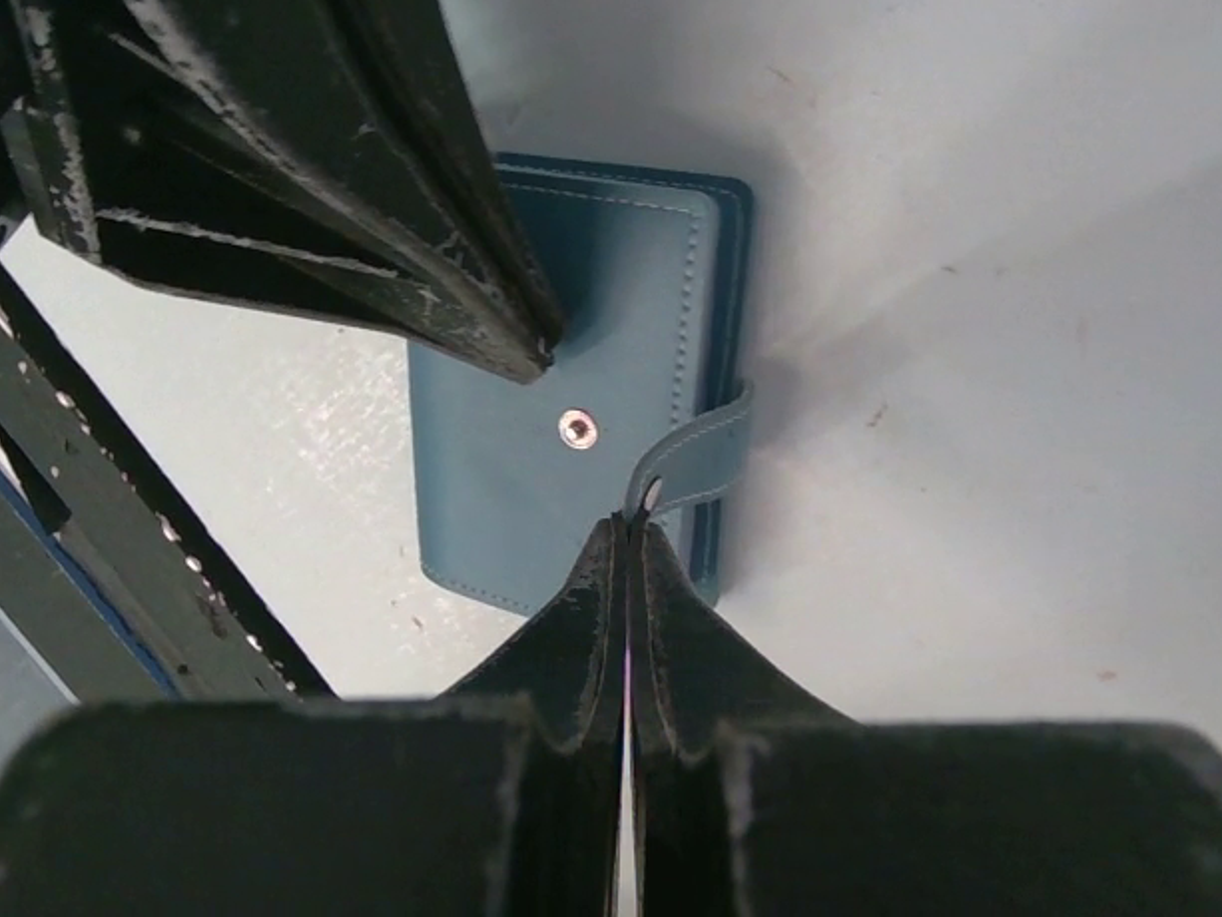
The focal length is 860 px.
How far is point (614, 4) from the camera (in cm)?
16.5
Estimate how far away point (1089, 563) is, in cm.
17.6
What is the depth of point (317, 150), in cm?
10.8
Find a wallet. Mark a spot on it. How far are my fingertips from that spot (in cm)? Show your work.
Where the fingertips would meet: at (627, 536), depth ≈ 14.9 cm
Wallet: at (533, 449), depth ≈ 18.9 cm
Forward = object depth - fingertip depth = 18.9 - 14.9 = 4.0 cm
Right of the fingertips ≈ -2.1 cm
Down from the fingertips ≈ -1.5 cm
Straight-line distance = sqrt(forward^2 + right^2 + down^2) = sqrt(4.0^2 + (-2.1)^2 + (-1.5)^2) = 4.8 cm
